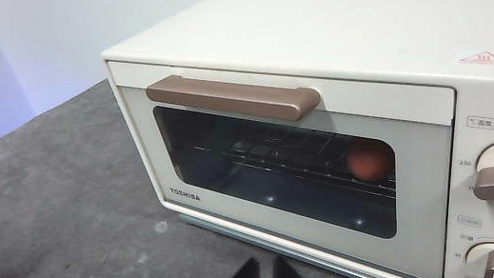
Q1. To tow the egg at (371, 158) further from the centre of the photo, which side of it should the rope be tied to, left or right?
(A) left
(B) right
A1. (B)

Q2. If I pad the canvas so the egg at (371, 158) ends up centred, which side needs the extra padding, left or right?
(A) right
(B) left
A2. (A)

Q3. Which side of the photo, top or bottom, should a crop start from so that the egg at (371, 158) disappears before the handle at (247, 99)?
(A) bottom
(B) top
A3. (A)

